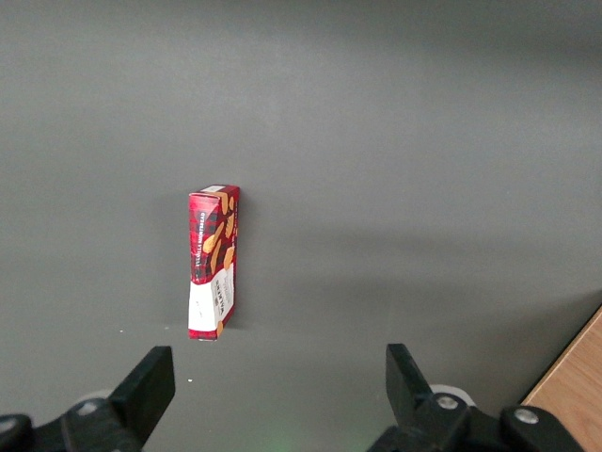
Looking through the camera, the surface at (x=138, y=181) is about 527 millimetres away.
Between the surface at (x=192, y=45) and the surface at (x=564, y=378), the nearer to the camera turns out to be the surface at (x=192, y=45).
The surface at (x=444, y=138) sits 510 millimetres from the camera.
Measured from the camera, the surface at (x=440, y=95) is 495 millimetres away.
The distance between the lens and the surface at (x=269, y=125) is 508 millimetres.
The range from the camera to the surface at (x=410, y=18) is 470 millimetres.
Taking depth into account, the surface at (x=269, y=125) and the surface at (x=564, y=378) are 590 millimetres apart.
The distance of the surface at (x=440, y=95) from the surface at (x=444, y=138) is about 58 millimetres.
